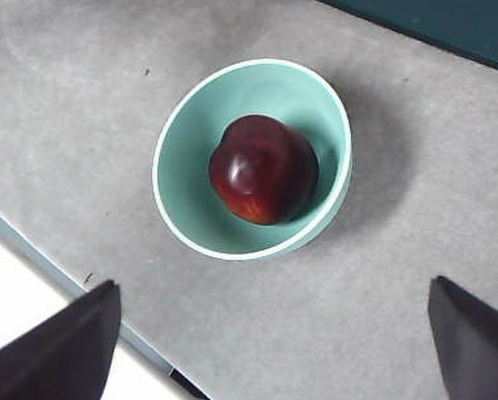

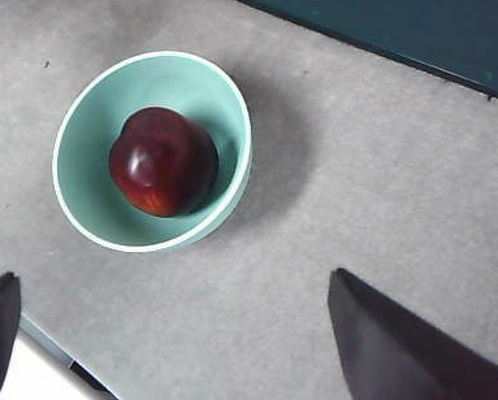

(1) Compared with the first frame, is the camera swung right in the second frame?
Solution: yes
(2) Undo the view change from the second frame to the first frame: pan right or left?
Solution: right
